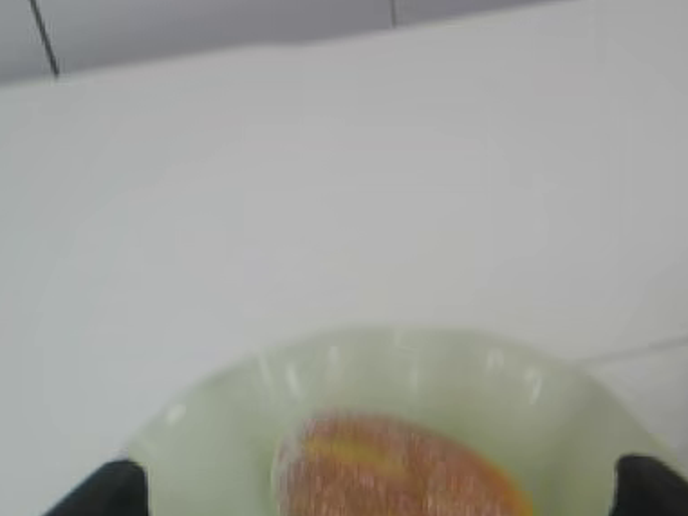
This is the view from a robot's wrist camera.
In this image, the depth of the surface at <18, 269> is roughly 24.4 inches.
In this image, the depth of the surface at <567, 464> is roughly 14.4 inches.
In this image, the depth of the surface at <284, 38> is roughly 39.5 inches.
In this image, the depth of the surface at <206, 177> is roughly 27.8 inches.
